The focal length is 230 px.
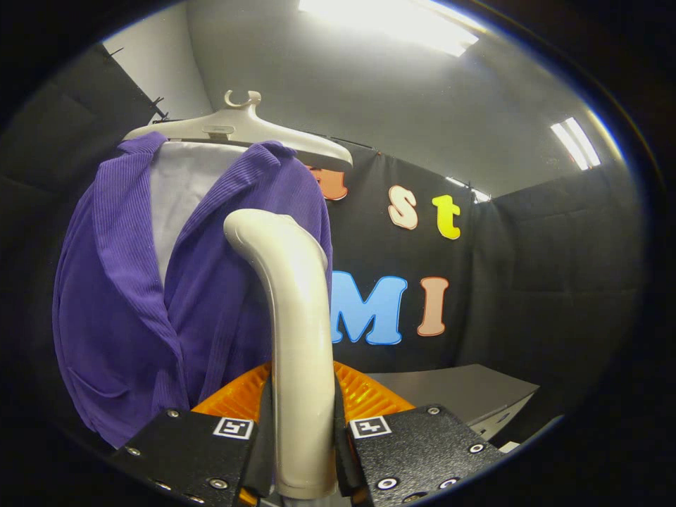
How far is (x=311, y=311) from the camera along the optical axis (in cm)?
11.7

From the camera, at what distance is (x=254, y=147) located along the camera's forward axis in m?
0.227

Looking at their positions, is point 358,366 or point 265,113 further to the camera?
point 265,113

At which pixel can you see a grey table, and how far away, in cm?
[463, 391], 41.2 cm

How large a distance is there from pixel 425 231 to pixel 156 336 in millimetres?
1051

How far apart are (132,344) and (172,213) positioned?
0.565 ft

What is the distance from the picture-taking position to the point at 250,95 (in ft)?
0.881

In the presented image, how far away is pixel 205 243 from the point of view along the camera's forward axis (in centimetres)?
19.4

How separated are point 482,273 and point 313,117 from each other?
230.7cm

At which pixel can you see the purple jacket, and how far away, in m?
(154, 302), 0.159 m

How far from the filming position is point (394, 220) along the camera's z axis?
3.153 feet

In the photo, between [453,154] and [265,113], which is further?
[453,154]

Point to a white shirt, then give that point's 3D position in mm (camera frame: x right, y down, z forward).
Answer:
(181, 190), at (-178, -88, 215)

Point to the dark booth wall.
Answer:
(548, 282)

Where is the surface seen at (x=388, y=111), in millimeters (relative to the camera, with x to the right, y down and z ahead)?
(586, -1655, 1902)

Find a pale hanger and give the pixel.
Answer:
[238,129]

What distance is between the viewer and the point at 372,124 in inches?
84.43

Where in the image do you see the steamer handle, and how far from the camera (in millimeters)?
(294, 339), 108 millimeters

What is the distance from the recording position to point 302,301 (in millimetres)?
118

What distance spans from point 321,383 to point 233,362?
0.435 ft

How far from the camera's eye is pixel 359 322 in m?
0.805

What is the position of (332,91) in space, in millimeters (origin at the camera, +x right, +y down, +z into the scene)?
(31, -1779, 1680)

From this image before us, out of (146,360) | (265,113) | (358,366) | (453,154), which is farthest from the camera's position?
(453,154)
